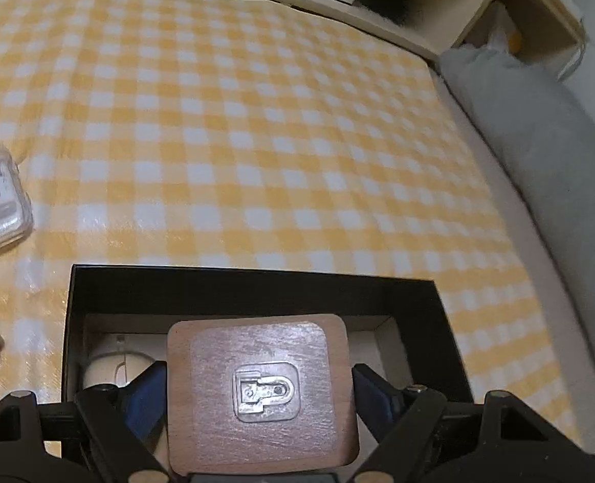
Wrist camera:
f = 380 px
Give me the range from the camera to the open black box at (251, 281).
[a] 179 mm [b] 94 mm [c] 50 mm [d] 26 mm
[a]
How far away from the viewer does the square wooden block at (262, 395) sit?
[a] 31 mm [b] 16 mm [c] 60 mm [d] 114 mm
[d]
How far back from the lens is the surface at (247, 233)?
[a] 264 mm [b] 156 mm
[a]
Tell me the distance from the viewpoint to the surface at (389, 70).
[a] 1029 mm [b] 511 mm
[b]
